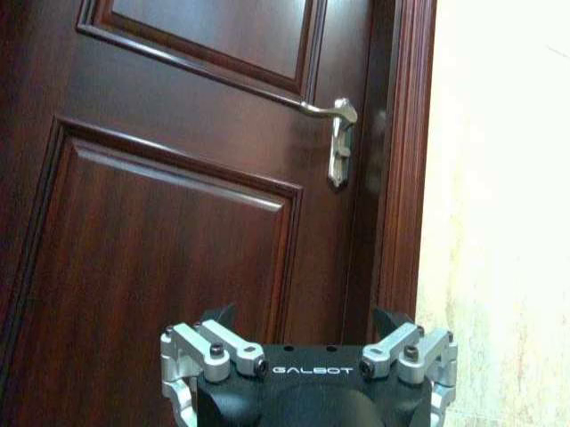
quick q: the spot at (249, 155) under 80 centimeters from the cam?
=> yep
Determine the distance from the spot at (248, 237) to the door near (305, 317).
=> 15.7 centimeters
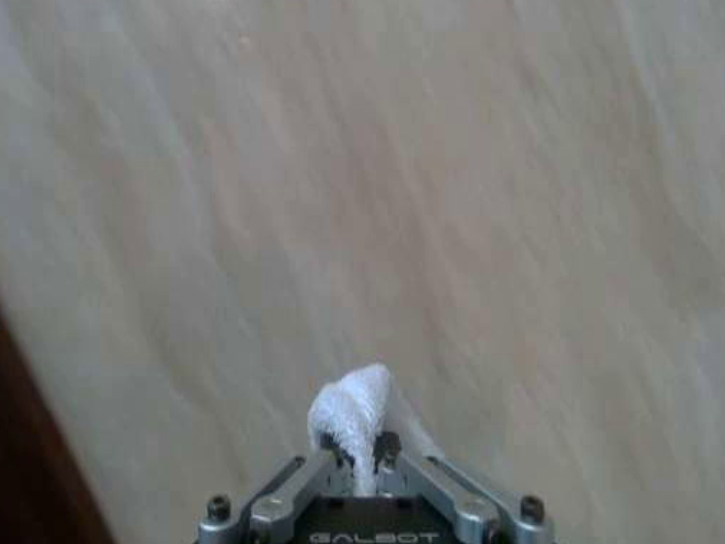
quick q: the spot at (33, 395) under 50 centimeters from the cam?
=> yep
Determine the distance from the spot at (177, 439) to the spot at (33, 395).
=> 9.3 centimeters
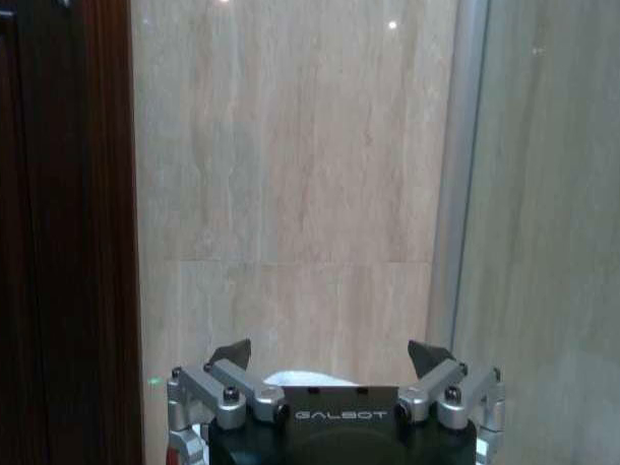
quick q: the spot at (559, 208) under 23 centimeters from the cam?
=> nope
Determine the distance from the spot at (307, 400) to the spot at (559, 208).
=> 45.7 centimeters
